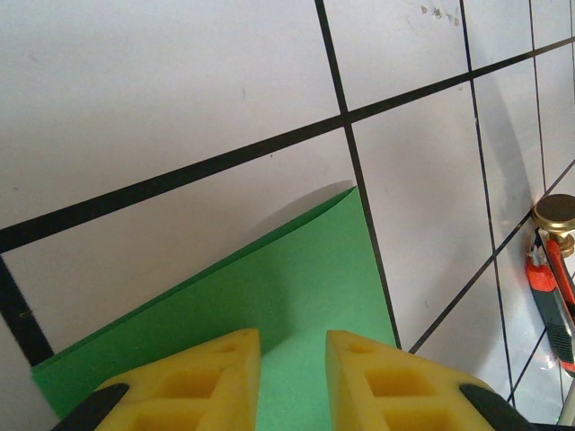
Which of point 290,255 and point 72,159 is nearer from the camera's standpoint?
point 72,159

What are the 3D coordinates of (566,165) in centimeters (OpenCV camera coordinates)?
(23.5, -4.4, 29.5)

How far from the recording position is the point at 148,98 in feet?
0.253

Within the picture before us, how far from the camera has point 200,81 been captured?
85mm

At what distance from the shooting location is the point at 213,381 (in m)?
0.072

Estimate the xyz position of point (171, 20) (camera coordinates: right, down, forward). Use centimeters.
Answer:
(-2.6, -4.5, 8.0)

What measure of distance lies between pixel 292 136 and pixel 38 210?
0.065 metres

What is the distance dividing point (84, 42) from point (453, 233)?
6.36 inches

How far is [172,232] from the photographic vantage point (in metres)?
0.082

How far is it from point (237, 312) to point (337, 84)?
0.253 feet

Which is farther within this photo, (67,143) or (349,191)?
(349,191)

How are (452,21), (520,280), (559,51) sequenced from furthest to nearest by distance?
(559,51), (520,280), (452,21)

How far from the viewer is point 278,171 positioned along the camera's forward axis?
0.331ft

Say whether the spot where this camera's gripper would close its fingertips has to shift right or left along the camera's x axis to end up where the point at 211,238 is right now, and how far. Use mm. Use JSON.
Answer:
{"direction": "left", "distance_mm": 20}

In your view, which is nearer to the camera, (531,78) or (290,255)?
(290,255)

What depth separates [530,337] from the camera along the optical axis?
0.249m

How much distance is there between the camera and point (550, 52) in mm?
257

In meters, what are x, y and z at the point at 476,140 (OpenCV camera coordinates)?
(0.099, -0.040, 0.183)

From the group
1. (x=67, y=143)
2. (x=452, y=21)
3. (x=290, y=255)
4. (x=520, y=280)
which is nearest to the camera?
(x=67, y=143)

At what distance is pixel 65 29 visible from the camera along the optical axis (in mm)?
67

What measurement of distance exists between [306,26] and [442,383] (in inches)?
3.91

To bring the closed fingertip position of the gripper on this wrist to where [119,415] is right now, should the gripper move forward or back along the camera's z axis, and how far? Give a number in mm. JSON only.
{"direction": "back", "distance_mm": 38}

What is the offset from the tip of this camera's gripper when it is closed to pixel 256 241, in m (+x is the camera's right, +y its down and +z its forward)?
(-0.009, -0.028, 0.003)

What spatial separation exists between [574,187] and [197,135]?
1.179 ft

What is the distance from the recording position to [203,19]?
0.085 m

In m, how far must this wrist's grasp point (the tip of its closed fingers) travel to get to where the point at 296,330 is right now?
0.012
